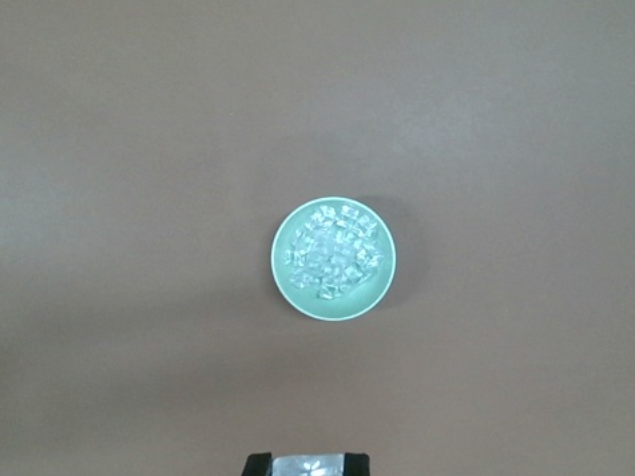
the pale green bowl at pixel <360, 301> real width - 13.6cm.
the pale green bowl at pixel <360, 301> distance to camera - 58.6cm.
